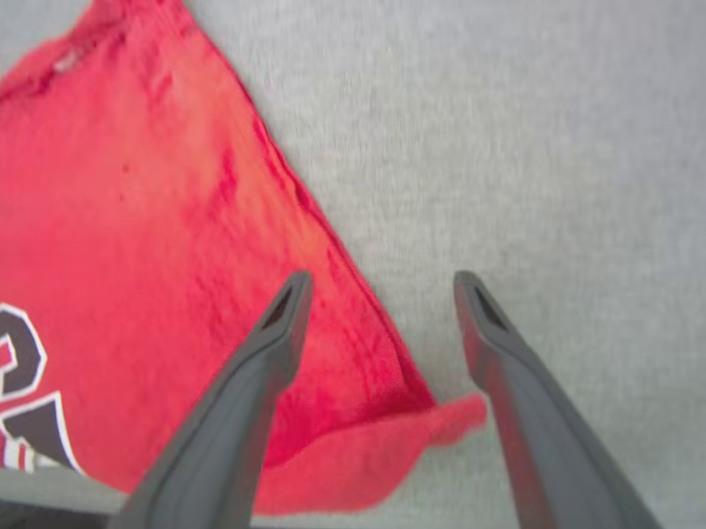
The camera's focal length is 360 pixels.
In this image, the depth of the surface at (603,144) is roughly 16 centimetres.
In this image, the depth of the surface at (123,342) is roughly 18 centimetres.
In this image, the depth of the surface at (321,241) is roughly 17 centimetres.
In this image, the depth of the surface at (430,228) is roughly 17 centimetres.
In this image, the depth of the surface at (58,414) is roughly 18 centimetres.
